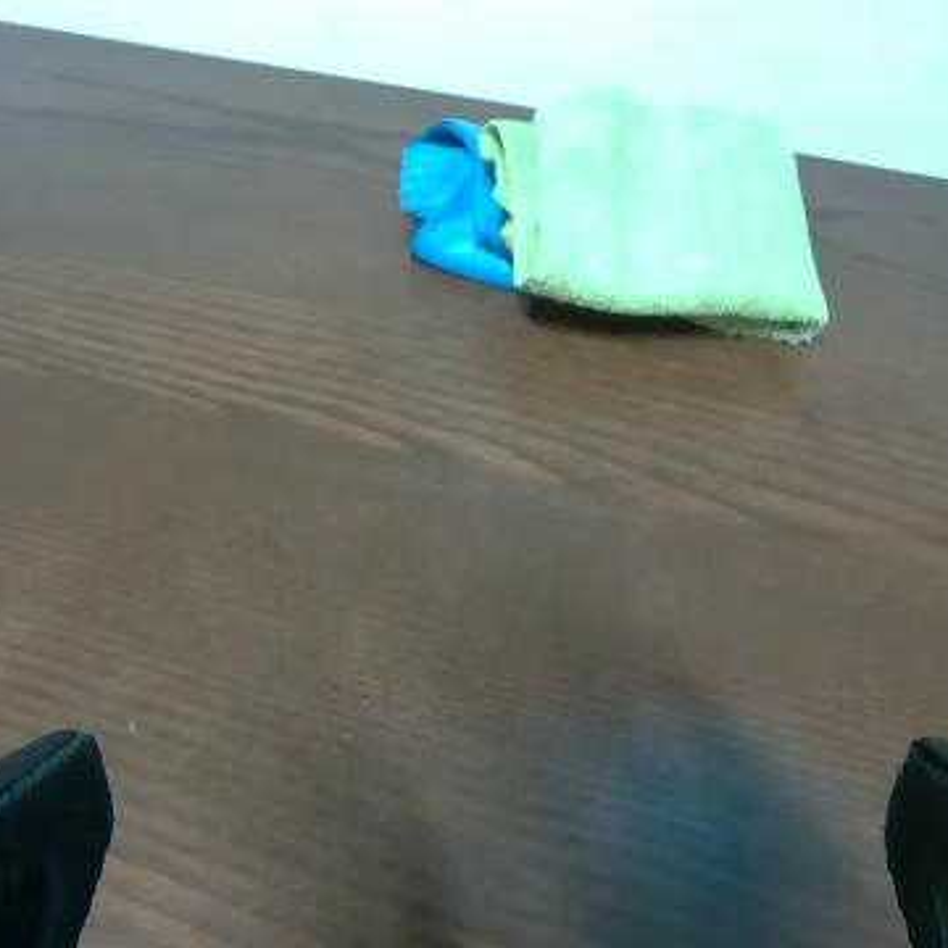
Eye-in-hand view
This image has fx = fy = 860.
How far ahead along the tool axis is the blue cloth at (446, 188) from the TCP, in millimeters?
Approximately 384 millimeters.
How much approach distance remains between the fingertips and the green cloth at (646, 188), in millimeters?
Around 336 millimeters to go.
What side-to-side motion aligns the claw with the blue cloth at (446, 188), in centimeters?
From here, 2.3 centimeters left.
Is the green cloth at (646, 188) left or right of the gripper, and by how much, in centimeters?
7.1 centimeters right, approximately.
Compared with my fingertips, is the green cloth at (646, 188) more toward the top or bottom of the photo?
The green cloth at (646, 188) is nearer the top of the photo than the fingertips.
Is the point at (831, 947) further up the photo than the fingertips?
No.
